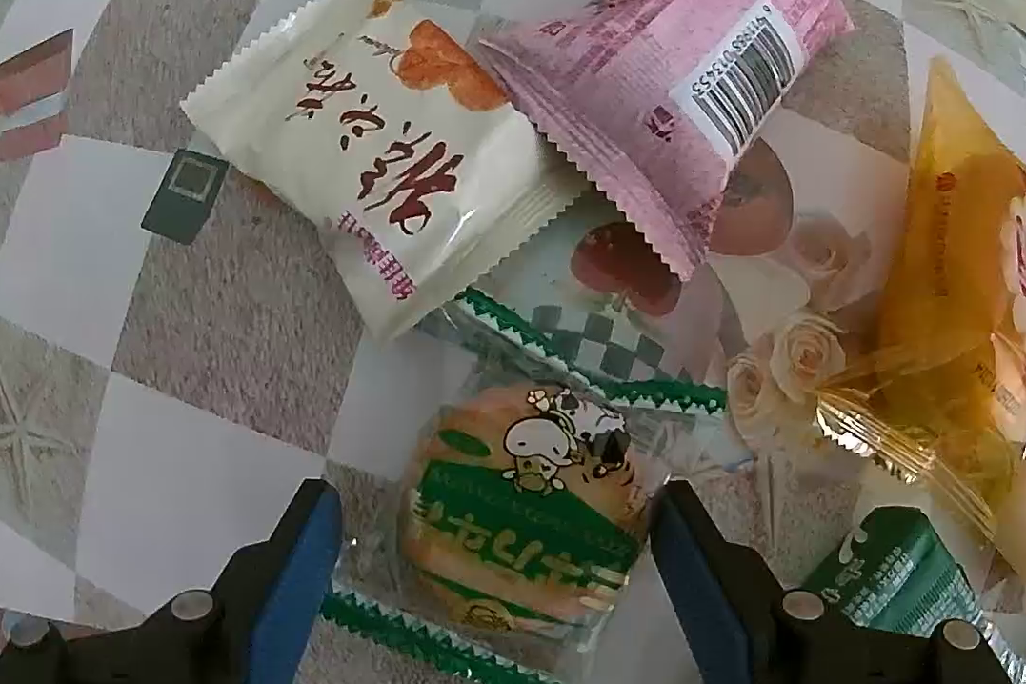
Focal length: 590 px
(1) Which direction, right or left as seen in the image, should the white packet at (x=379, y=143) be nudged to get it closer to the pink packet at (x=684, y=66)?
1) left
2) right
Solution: 2)
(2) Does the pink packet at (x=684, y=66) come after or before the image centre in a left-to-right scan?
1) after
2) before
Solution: 1)
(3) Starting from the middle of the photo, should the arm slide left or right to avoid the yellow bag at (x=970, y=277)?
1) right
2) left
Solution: 2)
